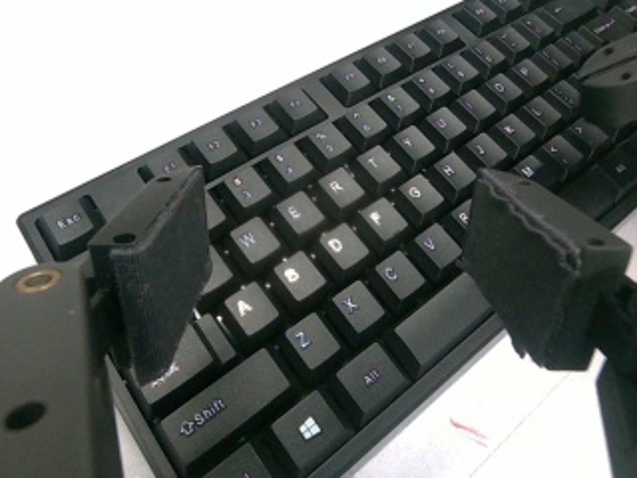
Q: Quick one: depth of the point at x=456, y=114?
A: Its depth is about 18.7 cm.
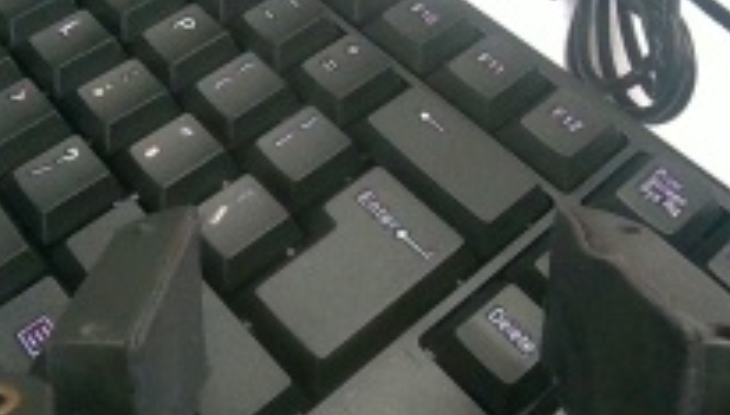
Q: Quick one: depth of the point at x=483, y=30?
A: Its depth is about 16.6 cm.
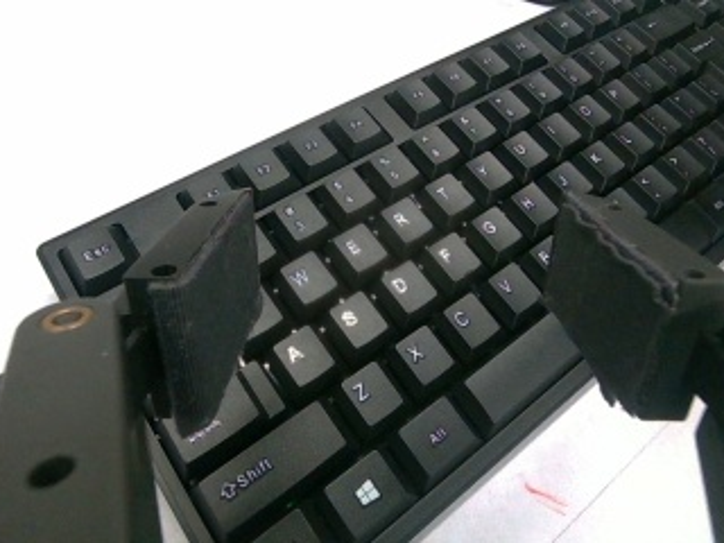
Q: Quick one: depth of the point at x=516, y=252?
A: Its depth is about 16.3 cm.
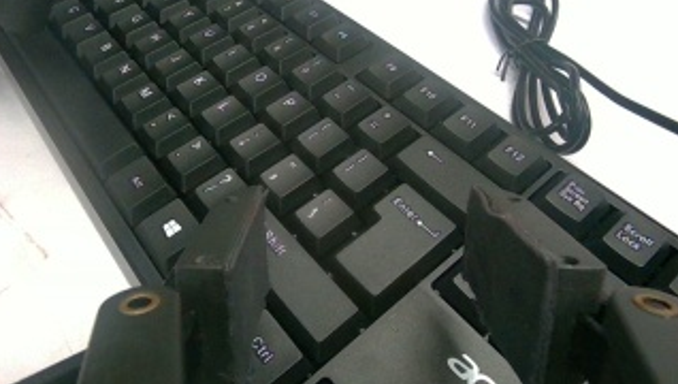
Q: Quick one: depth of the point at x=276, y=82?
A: Its depth is about 17.4 cm.
